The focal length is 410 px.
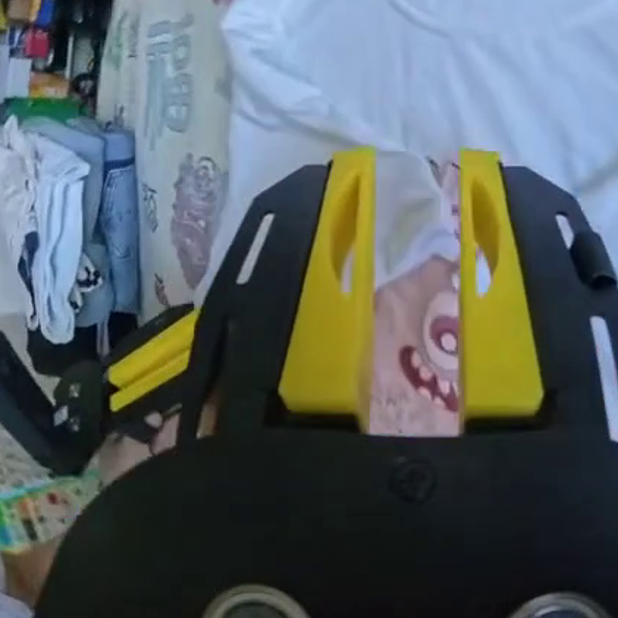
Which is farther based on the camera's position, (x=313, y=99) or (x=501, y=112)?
(x=313, y=99)

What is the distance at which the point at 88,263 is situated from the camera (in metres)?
0.487

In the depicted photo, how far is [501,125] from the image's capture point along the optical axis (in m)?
0.145

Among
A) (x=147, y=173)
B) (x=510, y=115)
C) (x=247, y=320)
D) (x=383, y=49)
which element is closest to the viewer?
(x=247, y=320)

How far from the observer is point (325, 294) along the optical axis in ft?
0.267

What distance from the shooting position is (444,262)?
0.634 ft

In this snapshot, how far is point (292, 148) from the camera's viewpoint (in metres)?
0.253

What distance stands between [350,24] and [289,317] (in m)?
0.190

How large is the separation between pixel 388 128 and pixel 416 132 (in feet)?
0.059

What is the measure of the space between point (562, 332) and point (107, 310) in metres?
0.583

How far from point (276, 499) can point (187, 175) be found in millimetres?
377

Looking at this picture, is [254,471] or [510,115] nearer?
[254,471]

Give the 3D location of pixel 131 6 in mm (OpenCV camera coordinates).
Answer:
(-272, -373, 445)

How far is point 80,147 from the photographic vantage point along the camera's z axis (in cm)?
43.7

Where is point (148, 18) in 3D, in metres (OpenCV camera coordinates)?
(-0.214, -0.316, 0.399)

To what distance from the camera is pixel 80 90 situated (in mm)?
1882

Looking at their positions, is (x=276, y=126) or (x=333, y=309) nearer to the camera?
(x=333, y=309)

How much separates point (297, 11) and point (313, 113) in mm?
72

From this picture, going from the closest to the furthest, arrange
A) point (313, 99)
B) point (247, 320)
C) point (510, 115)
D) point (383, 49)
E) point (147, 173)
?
point (247, 320) < point (510, 115) < point (383, 49) < point (313, 99) < point (147, 173)

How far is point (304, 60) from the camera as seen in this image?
224 mm

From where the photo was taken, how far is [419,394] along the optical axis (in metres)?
0.234

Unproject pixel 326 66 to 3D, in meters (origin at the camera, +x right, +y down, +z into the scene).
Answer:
(0.005, -0.138, 0.211)

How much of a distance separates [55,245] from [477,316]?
1.617 ft
